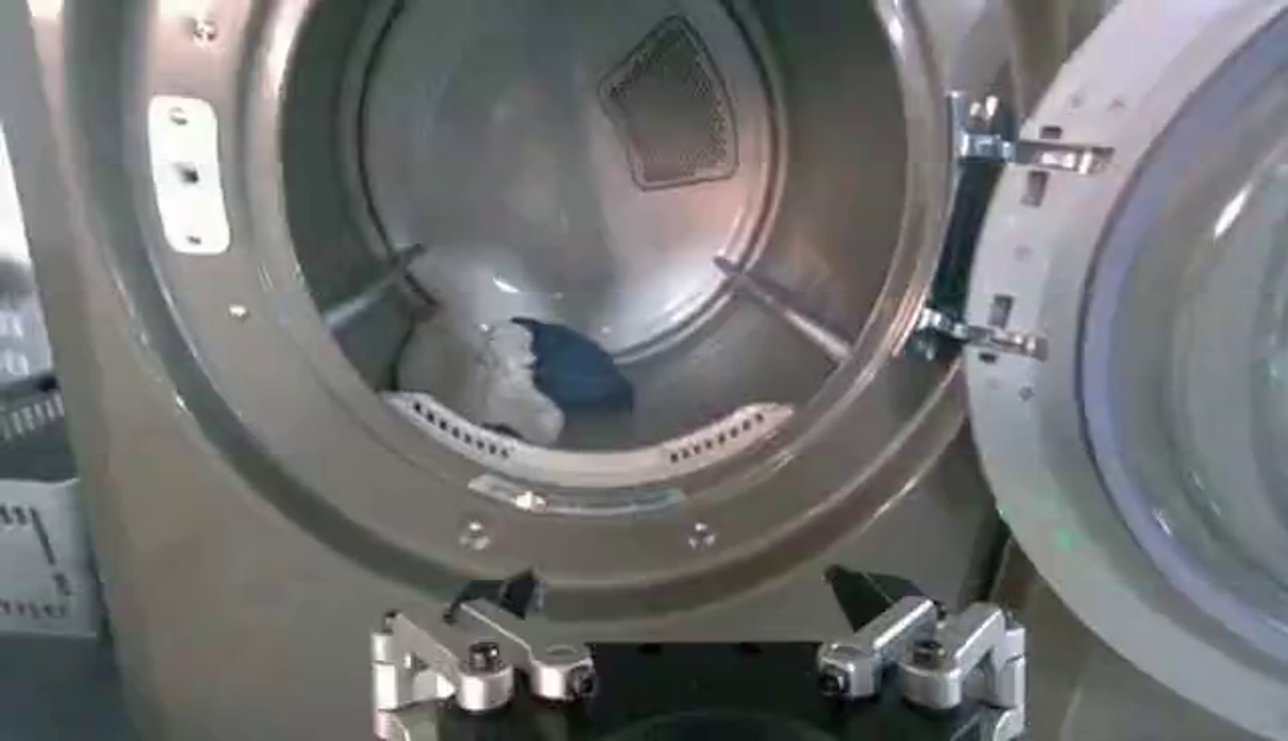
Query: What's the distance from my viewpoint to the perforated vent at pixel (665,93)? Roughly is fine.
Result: About 3 inches.
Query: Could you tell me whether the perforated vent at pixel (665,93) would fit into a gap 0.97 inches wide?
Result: Yes.
